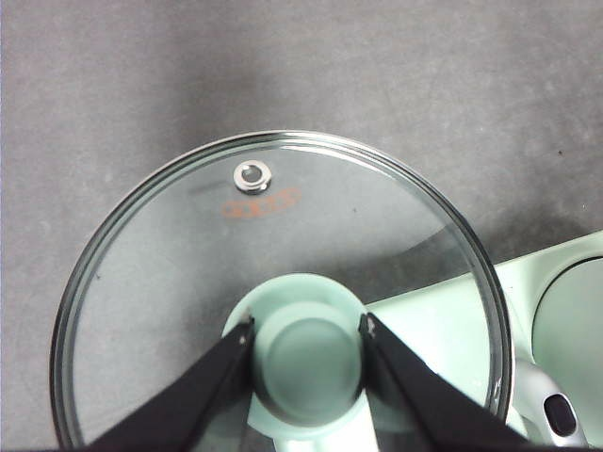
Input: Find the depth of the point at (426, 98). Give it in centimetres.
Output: Roughly 43.4 centimetres.
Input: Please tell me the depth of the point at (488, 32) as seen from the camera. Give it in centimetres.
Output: Roughly 45.9 centimetres.
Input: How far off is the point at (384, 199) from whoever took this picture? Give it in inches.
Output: Roughly 16.0 inches.
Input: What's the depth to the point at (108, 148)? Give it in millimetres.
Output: Roughly 388 millimetres.
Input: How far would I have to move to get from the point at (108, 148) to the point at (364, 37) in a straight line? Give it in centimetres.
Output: Roughly 27.3 centimetres.
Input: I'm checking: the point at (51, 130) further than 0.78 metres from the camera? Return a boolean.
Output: False
